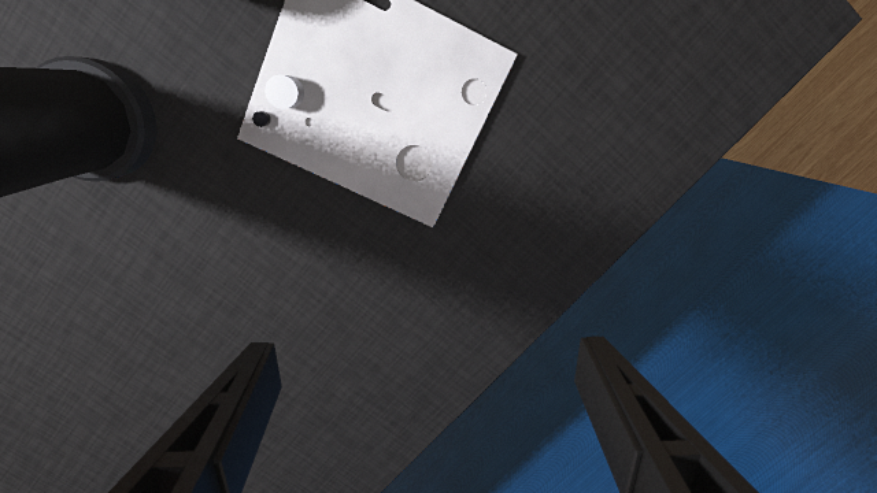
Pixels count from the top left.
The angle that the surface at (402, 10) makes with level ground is 0°.
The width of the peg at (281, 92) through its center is 0.023 m.
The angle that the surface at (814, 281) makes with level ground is 90°.
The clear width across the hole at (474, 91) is 0.019 m.
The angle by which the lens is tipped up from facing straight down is 18°.
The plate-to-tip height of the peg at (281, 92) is 0.018 m.
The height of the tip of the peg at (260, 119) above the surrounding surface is 0.007 m.
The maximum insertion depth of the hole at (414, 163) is 0.006 m.
